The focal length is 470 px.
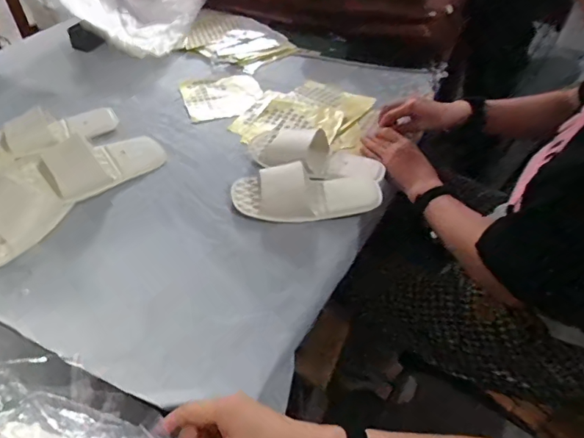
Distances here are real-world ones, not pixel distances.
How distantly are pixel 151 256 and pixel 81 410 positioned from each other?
25.0 cm

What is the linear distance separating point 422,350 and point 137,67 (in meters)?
0.782

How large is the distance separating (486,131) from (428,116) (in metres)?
0.133

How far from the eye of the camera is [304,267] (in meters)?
0.661

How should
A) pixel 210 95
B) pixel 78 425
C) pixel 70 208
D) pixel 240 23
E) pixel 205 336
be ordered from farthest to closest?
pixel 240 23, pixel 210 95, pixel 70 208, pixel 205 336, pixel 78 425

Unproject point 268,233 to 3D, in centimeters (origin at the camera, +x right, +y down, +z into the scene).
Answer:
(-3.5, 2.1, 68.3)

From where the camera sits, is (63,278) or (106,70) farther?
(106,70)

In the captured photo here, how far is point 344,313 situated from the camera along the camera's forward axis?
80.0 centimetres

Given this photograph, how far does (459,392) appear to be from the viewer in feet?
2.544

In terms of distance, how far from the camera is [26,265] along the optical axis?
2.097ft

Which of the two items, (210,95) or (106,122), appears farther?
(210,95)

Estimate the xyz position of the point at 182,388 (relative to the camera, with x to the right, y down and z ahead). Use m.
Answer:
(-0.131, 0.202, 0.556)

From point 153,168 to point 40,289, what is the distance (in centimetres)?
26.9

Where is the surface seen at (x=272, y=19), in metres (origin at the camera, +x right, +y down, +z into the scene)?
(-0.048, -0.488, 1.157)

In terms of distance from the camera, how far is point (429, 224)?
0.725 m

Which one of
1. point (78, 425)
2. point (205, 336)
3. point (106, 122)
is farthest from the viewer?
point (106, 122)

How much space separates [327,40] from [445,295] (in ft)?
2.402

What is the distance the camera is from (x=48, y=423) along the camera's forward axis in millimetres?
451

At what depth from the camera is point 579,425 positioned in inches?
27.96

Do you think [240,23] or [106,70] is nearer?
[106,70]

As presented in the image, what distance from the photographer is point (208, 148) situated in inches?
32.51

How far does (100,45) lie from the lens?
972 millimetres

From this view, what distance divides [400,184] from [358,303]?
0.205 meters
